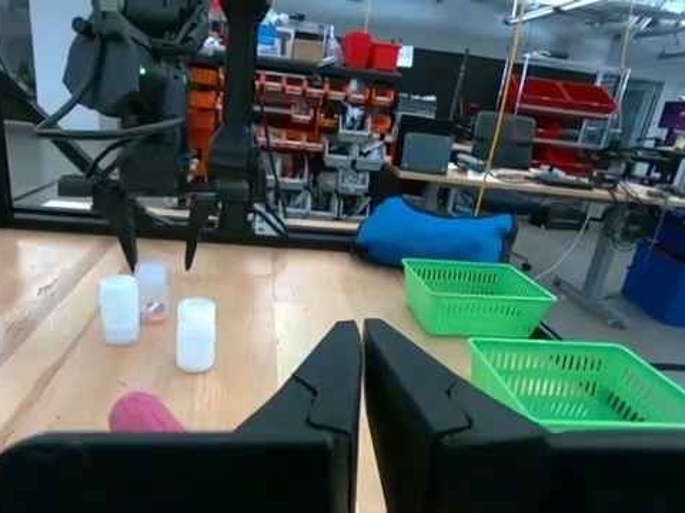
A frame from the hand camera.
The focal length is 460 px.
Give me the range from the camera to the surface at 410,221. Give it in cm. It's roughly 72 cm from the lens.
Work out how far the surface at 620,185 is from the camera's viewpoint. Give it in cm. The surface at 620,185 sits about 266 cm away.
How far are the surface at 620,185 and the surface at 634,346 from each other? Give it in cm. Roughly 89 cm in a straight line.
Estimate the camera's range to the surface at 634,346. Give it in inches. The camera is 99 in from the surface at 634,346.
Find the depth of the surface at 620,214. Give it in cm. Somewhere near 275 cm.
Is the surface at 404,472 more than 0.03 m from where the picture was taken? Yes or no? yes
